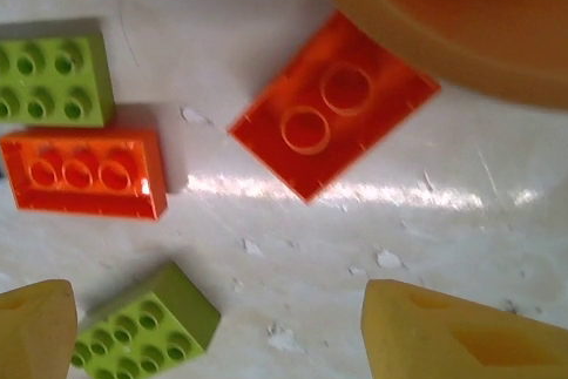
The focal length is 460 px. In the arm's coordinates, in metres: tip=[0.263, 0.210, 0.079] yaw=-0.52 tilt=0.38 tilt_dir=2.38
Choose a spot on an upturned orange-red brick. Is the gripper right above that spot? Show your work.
Upturned orange-red brick: at (333, 103)
Where the gripper would land: (292, 164)
Error right in the picture ≈ 0.014 m
Error up in the picture ≈ 0.030 m
Picture right, in the arm's axes = (cos(yaw), sin(yaw)) = (cos(-0.52), sin(-0.52)) = (0.868, -0.497)
Picture up, in the arm's axes = (-sin(yaw), cos(yaw)) = (0.497, 0.868)
Move = error right · picture right + error up · picture up = 0.014 · (0.868, -0.497) + 0.030 · (0.497, 0.868) = (0.027, 0.019) m
New position = tip + move = (0.263, 0.210) + (0.027, 0.019) = (0.290, 0.229) m
Length of the move = √(0.027² + 0.019²) = 0.033 m
Lined up (within 0.02 m)? 0.033 ≥ 0.02, so no
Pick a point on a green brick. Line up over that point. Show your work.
Green brick: at (146, 329)
Where the gripper would land: (292, 164)
Error right in the picture ≈ -0.046 m
Error up in the picture ≈ -0.066 m
Picture right, in the arm's axes = (cos(yaw), sin(yaw)) = (cos(-0.52), sin(-0.52)) = (0.868, -0.497)
Picture up, in the arm's axes = (-sin(yaw), cos(yaw)) = (0.497, 0.868)
Move = error right · picture right + error up · picture up = -0.046 · (0.868, -0.497) + (-0.066) · (0.497, 0.868) = (-0.073, -0.034) m
New position = tip + move = (0.263, 0.210) + (-0.073, -0.034) = (0.190, 0.176) m
Length of the move = √((-0.073)² + (-0.034)²) = 0.081 m
Already lined up (within 0.02 m)? 0.081 ≥ 0.02, so no
